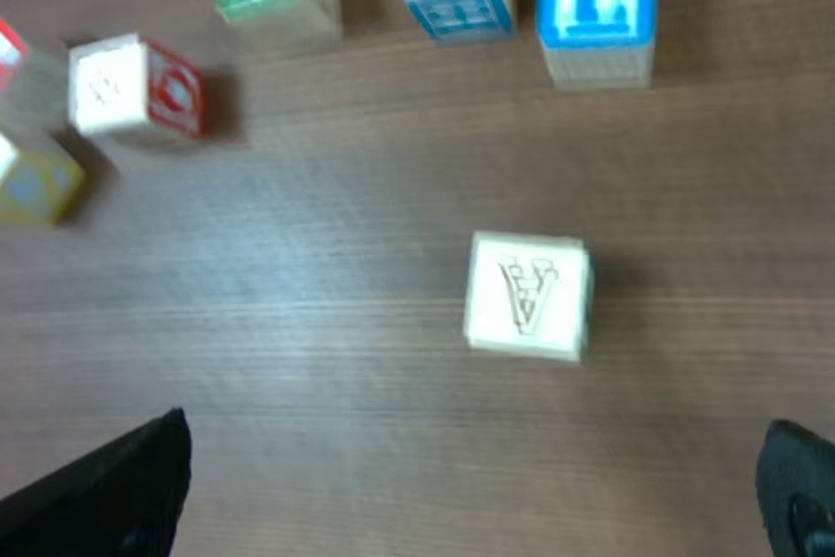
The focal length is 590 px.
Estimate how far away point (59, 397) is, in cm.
22.7
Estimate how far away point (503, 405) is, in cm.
18.5
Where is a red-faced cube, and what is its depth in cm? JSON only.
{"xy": [139, 88], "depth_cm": 19.9}
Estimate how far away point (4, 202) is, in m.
0.22
